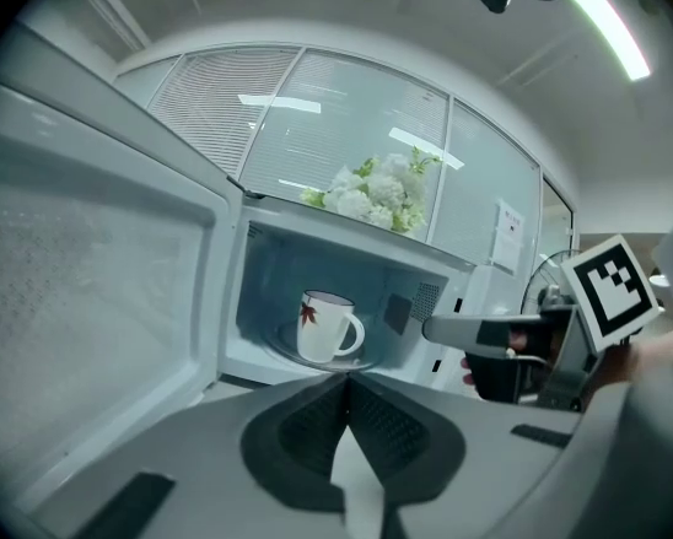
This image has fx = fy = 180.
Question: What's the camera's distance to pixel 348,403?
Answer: I'd estimate 8.9 centimeters.

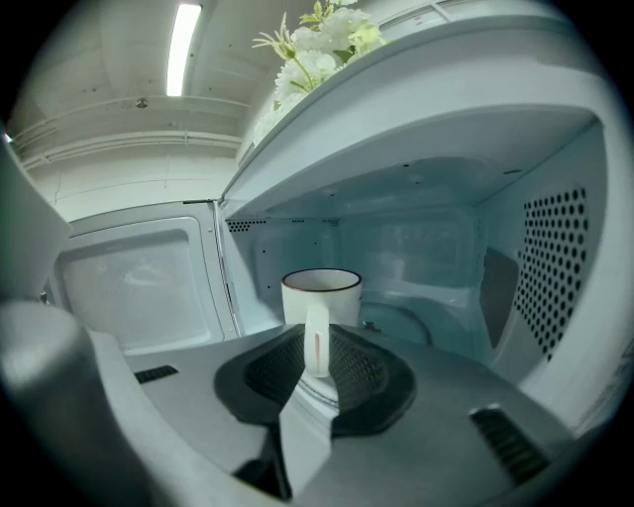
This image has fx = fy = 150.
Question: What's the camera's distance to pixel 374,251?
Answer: I'd estimate 30.5 centimeters.

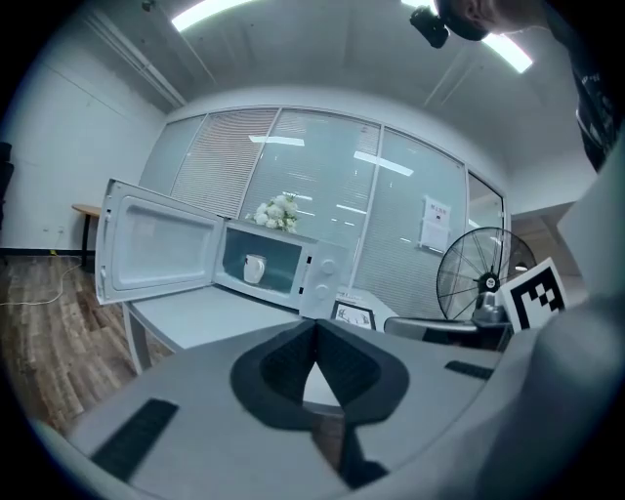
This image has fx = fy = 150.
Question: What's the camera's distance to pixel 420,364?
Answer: I'd estimate 4.3 centimeters.

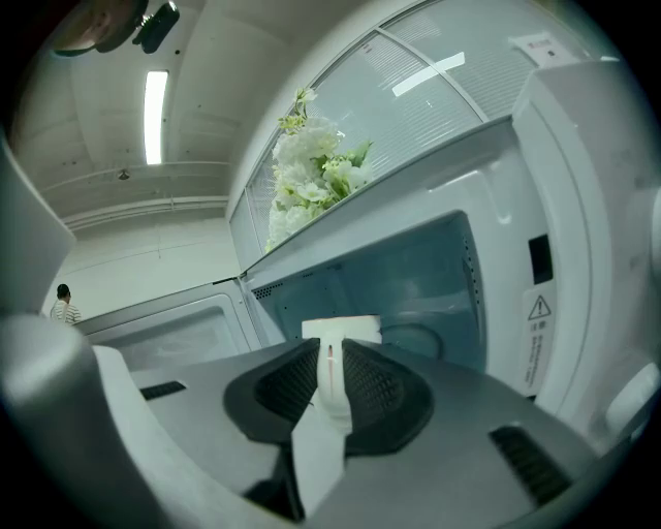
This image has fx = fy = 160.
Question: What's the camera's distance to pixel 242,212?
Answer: I'd estimate 205.4 centimeters.

